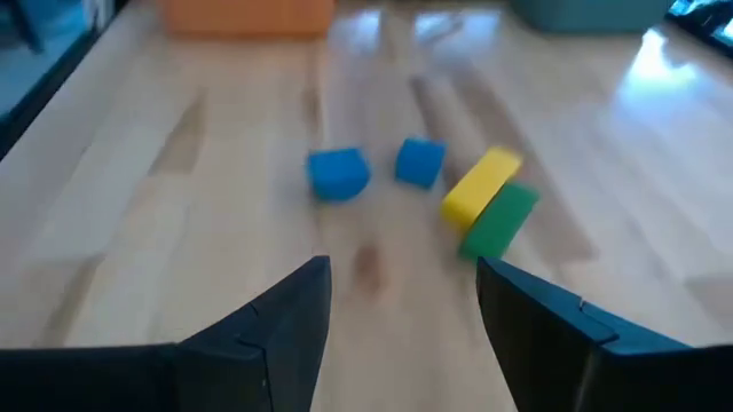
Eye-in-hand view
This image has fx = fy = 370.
For a narrow frame that holds only half the photo, right or left, which half should go in so the green bar located at (497, 224) is included?
[A] left
[B] right
=> B
Asked to hand over the right-hand one of the two as seen in the picture, which would you give, the blue cube located at (339, 175) or the yellow bar located at (466, 200)?
[A] the yellow bar
[B] the blue cube
=> A
In a horizontally flipped copy of this photo, is the blue cube located at (339, 175) to the left or right of the yellow bar located at (466, 200)?
[A] right
[B] left
=> A
Where, right or left, would the green bar located at (497, 224) be in a left-right mirrored copy of the picture?
[A] right
[B] left
=> B
